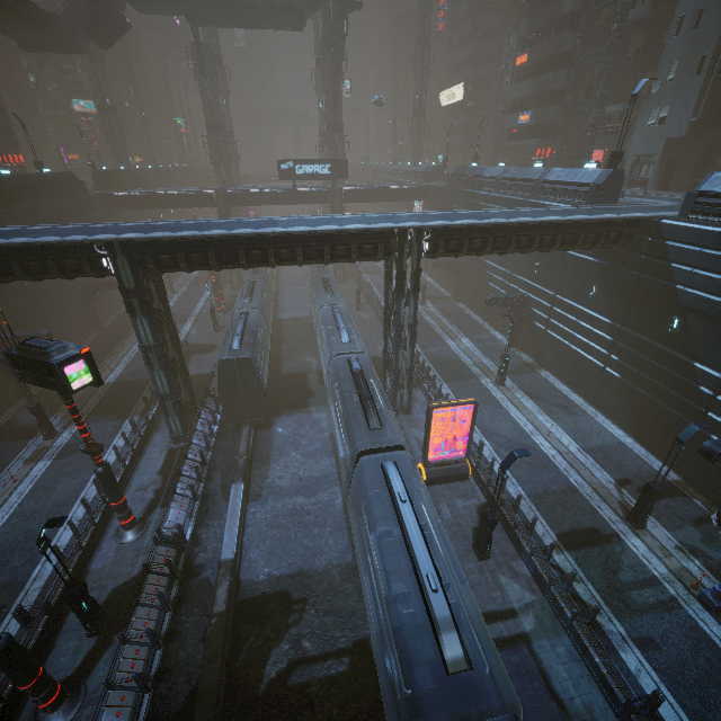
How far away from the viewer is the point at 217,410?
23953 mm

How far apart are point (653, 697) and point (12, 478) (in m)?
28.5

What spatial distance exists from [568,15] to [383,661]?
5315 cm

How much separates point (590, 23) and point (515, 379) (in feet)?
118

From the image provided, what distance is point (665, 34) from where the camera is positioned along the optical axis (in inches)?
1251

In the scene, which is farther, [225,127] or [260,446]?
[225,127]

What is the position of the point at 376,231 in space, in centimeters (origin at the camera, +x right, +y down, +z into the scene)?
(79, -623, 1742)

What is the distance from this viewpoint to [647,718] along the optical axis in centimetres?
1073

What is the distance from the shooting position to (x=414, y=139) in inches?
2393

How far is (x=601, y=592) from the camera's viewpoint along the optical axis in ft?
46.0

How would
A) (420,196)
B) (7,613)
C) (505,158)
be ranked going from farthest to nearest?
1. (505,158)
2. (420,196)
3. (7,613)

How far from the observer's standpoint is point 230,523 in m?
17.3

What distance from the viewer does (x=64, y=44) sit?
3878 centimetres

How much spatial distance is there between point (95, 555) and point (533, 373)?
95.4 feet

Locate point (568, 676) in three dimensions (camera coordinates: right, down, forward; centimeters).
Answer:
(677, 1030, 1175)

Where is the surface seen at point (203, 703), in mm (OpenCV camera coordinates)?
(-5027, 10973, 11531)

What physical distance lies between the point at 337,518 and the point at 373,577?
6.54 metres

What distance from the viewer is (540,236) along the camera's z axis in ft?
64.7

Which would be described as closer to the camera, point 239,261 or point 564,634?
point 564,634

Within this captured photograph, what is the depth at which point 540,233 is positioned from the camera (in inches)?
776

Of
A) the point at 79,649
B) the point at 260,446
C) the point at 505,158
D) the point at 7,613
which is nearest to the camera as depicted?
the point at 79,649

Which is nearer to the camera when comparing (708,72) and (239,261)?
(239,261)

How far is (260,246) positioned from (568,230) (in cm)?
1599
